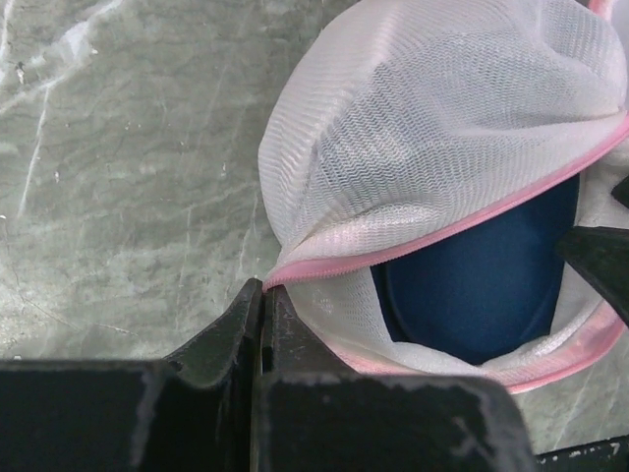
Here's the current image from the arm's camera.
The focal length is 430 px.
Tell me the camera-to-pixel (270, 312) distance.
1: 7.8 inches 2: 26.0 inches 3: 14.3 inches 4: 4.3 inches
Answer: 4
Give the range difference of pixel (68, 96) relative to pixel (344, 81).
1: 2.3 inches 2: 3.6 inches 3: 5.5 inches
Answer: 1
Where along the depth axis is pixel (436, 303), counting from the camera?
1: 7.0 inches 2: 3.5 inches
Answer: 1
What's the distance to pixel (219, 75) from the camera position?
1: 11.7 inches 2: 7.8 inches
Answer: 2
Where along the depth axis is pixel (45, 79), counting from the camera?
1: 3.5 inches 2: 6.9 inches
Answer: 2
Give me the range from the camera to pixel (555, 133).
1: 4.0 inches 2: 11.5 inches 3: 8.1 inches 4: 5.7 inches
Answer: 4
